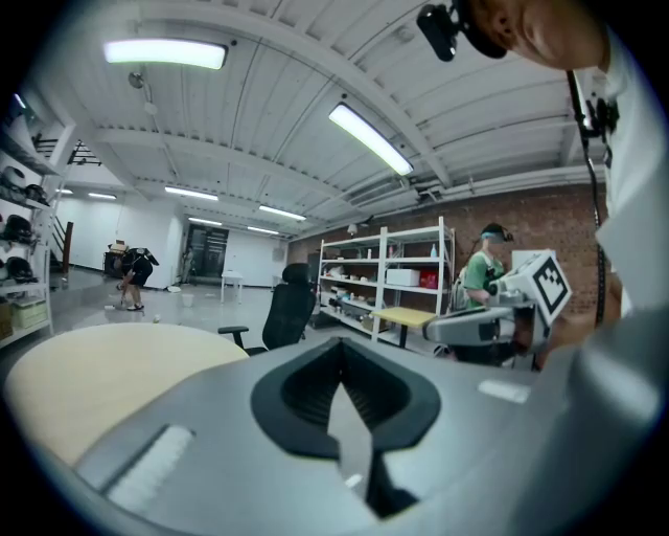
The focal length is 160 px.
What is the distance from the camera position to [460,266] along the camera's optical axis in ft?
6.630

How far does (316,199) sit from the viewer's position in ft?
11.866

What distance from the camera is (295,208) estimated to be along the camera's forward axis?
430.5 cm

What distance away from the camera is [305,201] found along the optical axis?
376.5 cm

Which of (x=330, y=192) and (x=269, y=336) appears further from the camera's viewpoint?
(x=330, y=192)

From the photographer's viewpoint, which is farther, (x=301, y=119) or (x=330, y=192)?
(x=330, y=192)

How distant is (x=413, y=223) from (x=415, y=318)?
191.0 cm

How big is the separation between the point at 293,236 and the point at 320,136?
15.384 feet

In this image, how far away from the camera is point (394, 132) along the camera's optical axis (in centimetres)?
150.9

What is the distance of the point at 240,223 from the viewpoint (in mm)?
4949

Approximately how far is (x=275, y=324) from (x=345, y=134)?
220.7cm

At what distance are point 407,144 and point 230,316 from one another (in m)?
4.231

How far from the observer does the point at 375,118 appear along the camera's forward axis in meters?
1.349

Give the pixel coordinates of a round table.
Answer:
[95,377]

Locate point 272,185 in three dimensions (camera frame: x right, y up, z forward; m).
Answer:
(-1.329, 1.567, 3.046)

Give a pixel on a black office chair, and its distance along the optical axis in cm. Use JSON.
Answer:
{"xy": [283, 314], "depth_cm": 106.9}

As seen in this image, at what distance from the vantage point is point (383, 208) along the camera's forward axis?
10.196ft

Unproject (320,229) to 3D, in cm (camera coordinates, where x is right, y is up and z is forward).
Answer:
(-48.6, 100.8, 528.0)

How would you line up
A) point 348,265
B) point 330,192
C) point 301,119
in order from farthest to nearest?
1. point 348,265
2. point 330,192
3. point 301,119
